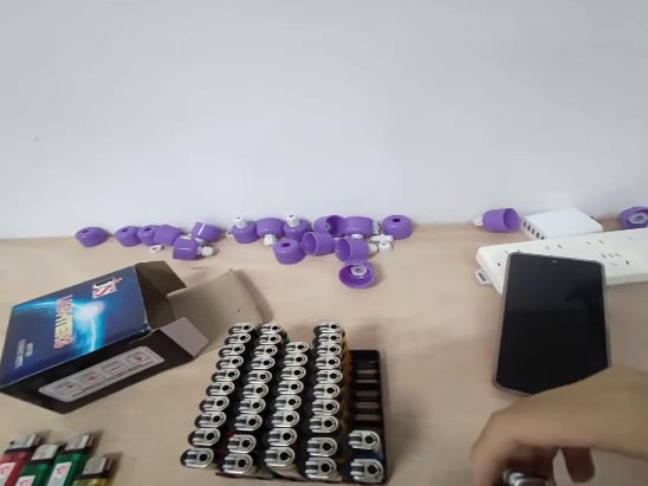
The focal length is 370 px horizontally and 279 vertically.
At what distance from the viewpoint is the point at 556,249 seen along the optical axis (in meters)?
0.390

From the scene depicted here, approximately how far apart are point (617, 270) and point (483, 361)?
7.16 inches

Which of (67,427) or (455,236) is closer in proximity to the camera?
(67,427)

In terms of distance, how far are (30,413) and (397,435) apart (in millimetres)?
346

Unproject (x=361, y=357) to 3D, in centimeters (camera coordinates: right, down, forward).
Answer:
(3.4, 13.8, 33.8)

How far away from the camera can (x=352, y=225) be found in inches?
18.60

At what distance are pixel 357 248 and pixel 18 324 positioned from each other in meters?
0.345

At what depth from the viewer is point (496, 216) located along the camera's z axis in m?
0.441

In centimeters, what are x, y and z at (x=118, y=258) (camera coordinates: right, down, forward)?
(-31.5, 3.2, 55.5)

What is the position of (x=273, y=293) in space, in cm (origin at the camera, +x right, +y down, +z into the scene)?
(-5.8, 7.6, 42.4)

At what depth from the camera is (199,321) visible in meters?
0.403

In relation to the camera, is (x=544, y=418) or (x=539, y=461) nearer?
(x=544, y=418)

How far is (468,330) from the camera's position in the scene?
346mm

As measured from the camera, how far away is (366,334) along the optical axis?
35.9cm

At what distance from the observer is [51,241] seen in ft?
1.927

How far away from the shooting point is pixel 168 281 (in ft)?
1.431

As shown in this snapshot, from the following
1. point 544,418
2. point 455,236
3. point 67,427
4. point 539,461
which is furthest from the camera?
point 455,236

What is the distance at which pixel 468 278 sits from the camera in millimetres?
408

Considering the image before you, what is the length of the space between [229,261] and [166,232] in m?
0.118

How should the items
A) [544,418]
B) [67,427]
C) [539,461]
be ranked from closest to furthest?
[544,418] < [539,461] < [67,427]

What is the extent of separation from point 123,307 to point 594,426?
344 mm

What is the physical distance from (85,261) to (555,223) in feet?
2.131
